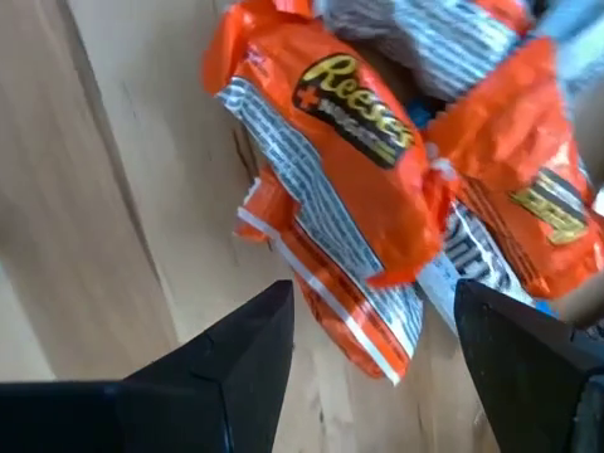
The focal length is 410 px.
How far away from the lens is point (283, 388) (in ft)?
0.308

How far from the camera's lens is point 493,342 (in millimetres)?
80

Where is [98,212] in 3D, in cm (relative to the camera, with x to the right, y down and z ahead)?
(-6.1, -0.4, 12.9)

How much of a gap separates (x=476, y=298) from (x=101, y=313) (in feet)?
0.390

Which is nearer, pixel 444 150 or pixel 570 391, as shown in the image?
pixel 570 391

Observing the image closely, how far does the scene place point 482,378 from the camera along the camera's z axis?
0.283 feet

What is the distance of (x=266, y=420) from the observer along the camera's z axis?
0.262ft

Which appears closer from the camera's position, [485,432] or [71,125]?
[71,125]

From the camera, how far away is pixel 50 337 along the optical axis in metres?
0.145

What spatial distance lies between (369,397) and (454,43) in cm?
12.9

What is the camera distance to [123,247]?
0.439ft

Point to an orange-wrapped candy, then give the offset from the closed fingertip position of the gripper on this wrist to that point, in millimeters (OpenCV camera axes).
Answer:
(336, 150), offset (-13, -37, -10)

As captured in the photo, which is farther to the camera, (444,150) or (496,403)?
(444,150)

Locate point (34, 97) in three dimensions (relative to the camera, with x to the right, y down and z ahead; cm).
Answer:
(-7.2, -3.5, 11.8)

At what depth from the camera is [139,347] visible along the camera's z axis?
0.483 feet

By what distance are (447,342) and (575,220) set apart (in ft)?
0.211

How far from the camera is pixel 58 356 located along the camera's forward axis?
0.484 feet
